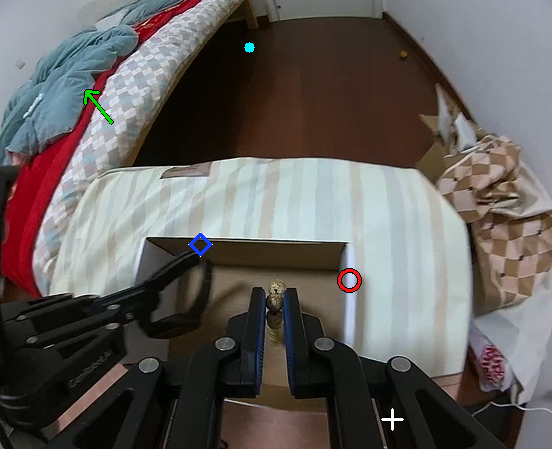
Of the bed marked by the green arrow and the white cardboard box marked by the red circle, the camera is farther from the bed.
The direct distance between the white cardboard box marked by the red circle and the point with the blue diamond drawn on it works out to 124 millimeters.
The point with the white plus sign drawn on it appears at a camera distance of 44 millimeters.
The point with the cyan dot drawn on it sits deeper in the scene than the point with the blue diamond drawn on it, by 1125 millimeters.
